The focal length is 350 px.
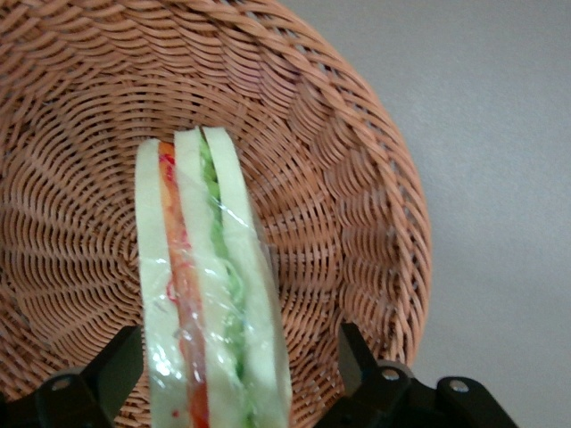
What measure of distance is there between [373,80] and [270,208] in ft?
0.31

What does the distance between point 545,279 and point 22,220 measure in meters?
0.33

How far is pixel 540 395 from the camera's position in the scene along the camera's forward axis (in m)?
0.24

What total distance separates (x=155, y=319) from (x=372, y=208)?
0.361ft

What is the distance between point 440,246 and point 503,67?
110 millimetres

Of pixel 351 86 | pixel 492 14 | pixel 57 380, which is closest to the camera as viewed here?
pixel 57 380

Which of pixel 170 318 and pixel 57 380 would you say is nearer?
pixel 57 380

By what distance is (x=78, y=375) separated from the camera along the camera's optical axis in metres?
0.11

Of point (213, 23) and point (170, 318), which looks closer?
point (170, 318)

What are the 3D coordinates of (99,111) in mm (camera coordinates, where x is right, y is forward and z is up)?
(-104, 190, 59)

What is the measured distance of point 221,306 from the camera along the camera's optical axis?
132 mm

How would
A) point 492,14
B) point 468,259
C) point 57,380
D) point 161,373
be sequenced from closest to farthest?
point 57,380, point 161,373, point 492,14, point 468,259

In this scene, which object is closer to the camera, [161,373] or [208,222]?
[161,373]

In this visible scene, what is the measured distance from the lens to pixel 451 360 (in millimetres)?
239

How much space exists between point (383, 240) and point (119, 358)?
12.5 cm

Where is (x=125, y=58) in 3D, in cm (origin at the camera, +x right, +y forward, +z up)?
(-8.5, 17.9, 8.3)

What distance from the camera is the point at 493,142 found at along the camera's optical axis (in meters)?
0.20

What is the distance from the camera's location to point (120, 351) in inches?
4.99

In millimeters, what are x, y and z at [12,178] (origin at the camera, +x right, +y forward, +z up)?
(-164, 206, 24)

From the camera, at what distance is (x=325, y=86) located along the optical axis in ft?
0.48

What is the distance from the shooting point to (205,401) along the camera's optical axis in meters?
0.12

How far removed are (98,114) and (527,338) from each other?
0.999 ft

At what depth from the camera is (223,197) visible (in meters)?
0.15
